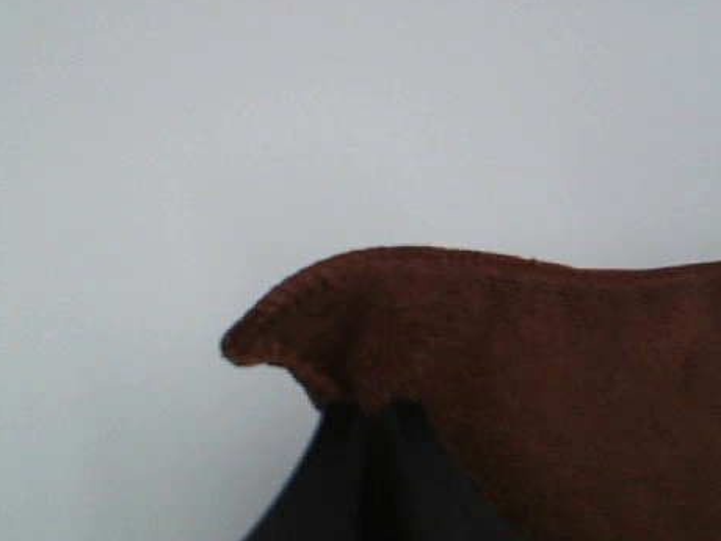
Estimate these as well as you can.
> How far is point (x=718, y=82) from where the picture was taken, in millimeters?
About 391 mm.
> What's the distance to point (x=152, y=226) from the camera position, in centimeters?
It's roughly 33.1 cm from the lens.
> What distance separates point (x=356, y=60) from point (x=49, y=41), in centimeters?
15.8 cm
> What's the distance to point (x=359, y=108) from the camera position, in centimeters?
37.5 cm.
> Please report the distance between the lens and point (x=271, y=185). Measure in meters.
It's about 0.345 m away.
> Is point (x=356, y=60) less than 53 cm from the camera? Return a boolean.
true
